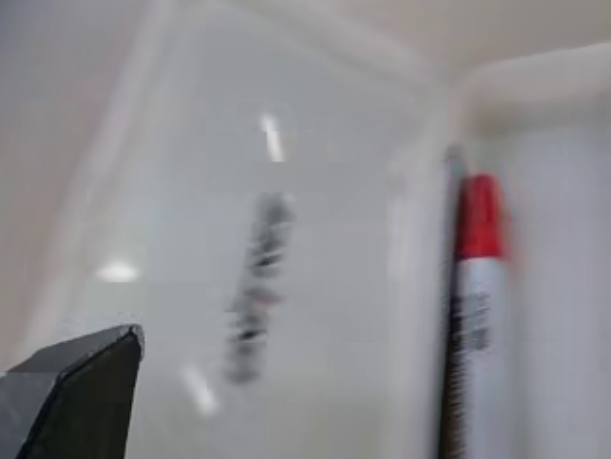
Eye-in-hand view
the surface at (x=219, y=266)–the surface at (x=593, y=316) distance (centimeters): 9.7
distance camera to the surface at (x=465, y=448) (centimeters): 17.5
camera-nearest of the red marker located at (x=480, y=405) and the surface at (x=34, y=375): surface at (x=34, y=375)
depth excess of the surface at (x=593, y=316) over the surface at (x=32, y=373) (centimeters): 11.2
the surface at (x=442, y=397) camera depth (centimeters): 18.4
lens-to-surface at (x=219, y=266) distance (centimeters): 18.0
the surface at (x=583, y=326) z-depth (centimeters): 18.9
